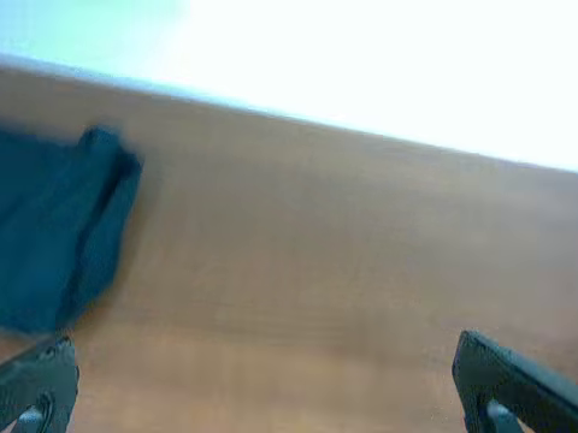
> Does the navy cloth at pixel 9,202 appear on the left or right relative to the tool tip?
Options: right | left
left
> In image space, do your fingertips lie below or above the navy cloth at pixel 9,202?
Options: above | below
below
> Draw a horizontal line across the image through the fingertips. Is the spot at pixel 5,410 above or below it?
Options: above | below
below
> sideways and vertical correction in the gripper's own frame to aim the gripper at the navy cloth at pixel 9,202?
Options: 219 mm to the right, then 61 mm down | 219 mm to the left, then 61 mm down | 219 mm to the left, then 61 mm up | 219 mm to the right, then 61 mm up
219 mm to the left, then 61 mm down
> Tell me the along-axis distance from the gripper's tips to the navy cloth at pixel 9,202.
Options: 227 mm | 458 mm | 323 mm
227 mm
